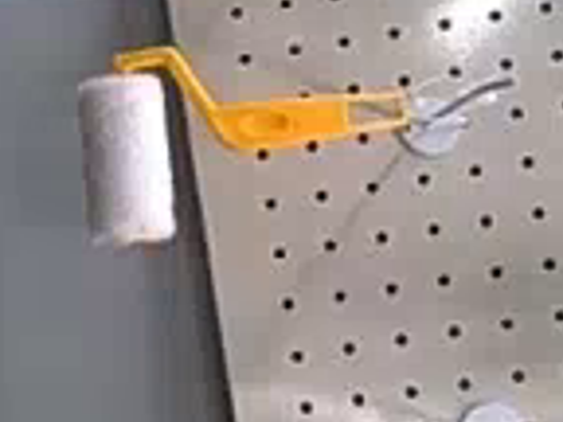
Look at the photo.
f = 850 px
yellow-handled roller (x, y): column 130, row 162
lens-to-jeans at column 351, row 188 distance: not found
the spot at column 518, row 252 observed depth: 50.6 cm
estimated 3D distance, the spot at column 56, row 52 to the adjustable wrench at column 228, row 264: adjustable wrench not visible
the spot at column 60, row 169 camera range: 51.4 cm
